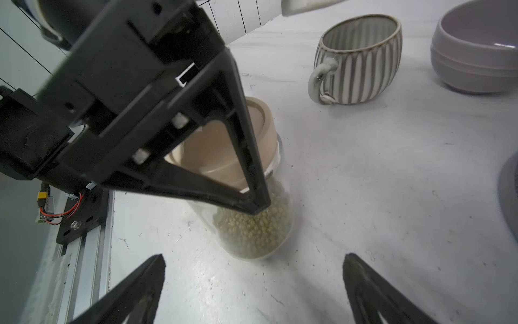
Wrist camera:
**Question:** Is the ribbed mug on the gripper's right or left side? Tell me briefly.
**Answer:** The ribbed mug? right.

**Question:** What forward advance puts the fingertips level with the ribbed mug? Tell me briefly.
**Answer:** Approximately 16.9 centimetres.

